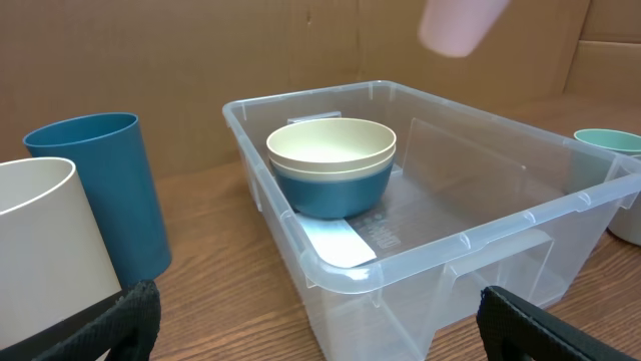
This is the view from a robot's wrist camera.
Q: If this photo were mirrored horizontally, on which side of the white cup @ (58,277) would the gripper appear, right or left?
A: left
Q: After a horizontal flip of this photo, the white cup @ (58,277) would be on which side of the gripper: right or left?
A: right
